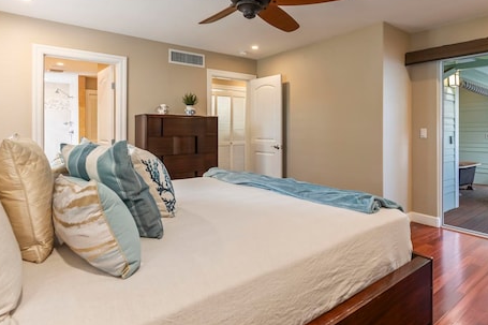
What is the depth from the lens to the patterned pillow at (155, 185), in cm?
158.6
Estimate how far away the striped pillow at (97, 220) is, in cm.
98.6
